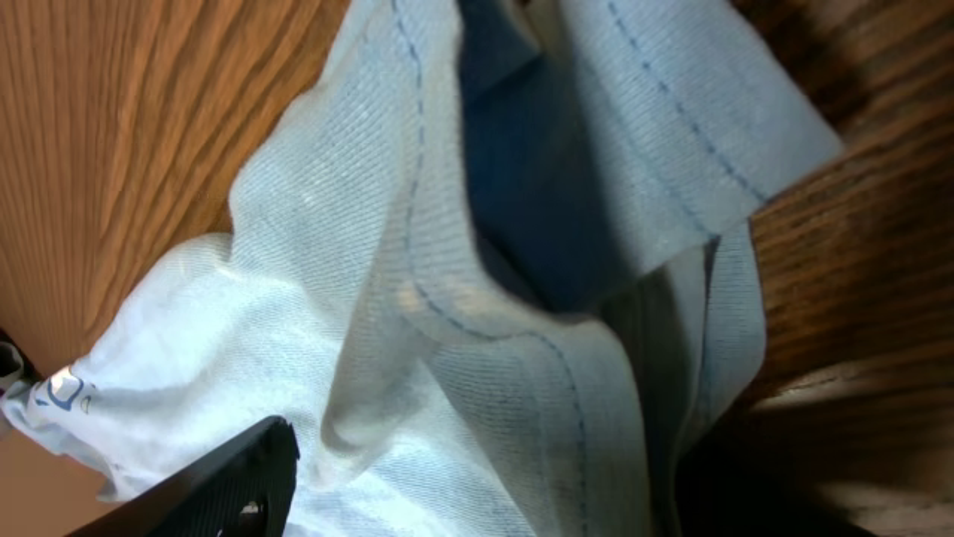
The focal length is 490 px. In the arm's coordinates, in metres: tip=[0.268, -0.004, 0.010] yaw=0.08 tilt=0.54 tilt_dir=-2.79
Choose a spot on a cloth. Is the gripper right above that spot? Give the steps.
Cloth: pixel (522, 163)
Going straight down, the gripper lands at: (517, 378)
Error right in the picture ≈ 0.002 m
Error up in the picture ≈ 0.054 m
Picture right, in the arm's axes = (cos(yaw), sin(yaw)) = (cos(0.08), sin(0.08)) = (0.997, 0.080)
Picture up, in the arm's axes = (-sin(yaw), cos(yaw)) = (-0.080, 0.997)
Move = error right × picture right + error up × picture up = 0.002 × (0.997, 0.080) + 0.054 × (-0.080, 0.997) = (-0.002, 0.054) m
New position = tip + move = (0.268, -0.004) + (-0.002, 0.054) = (0.266, 0.050) m
Length of the move = √((-0.002)² + 0.054²) = 0.054 m
Lined up (within 0.02 m)? 0.054 ≥ 0.02, so no
